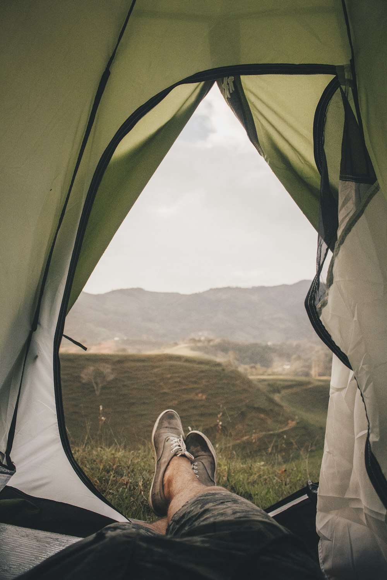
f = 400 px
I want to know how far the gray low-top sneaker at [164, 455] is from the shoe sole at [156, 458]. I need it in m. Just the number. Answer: 0.022
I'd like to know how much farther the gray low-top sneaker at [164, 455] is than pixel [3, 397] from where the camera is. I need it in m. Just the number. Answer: 0.163
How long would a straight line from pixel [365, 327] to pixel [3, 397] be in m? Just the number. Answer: 0.707
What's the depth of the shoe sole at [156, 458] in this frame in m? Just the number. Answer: 0.979
